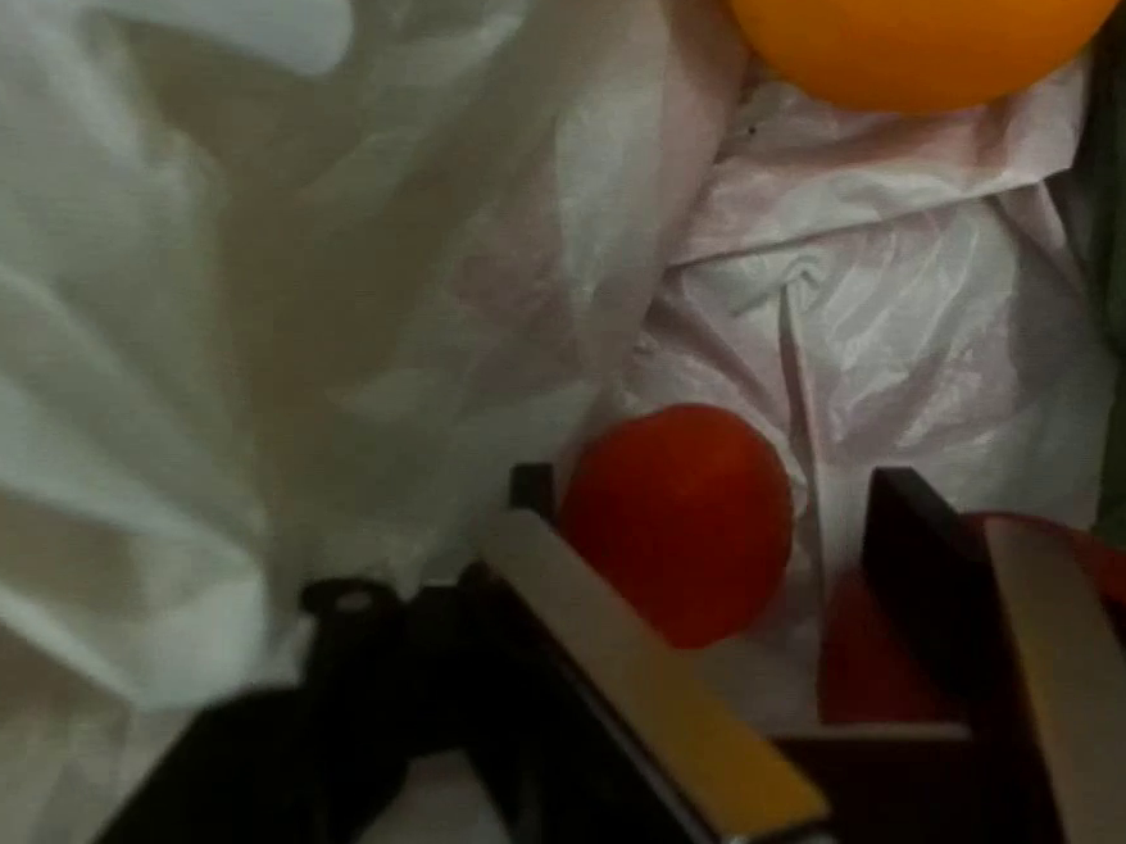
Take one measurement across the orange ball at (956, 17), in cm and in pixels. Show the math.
Physical size ~ 6.1 cm
Edge pixels: (734, 17), (1106, 17)
Size in the image = 1106 - 734 = 372 px
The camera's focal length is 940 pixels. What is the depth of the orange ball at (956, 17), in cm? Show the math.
Depth = focal length * physical size / size in the image = 940 * 6.1 / 372 = 15.4 cm
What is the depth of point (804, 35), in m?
0.163
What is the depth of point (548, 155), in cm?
17.3
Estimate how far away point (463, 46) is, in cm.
15.8
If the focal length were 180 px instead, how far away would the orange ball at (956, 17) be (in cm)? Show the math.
Depth = focal length * physical size / size in the image = 180 * 6.1 / 372 = 3.0 cm
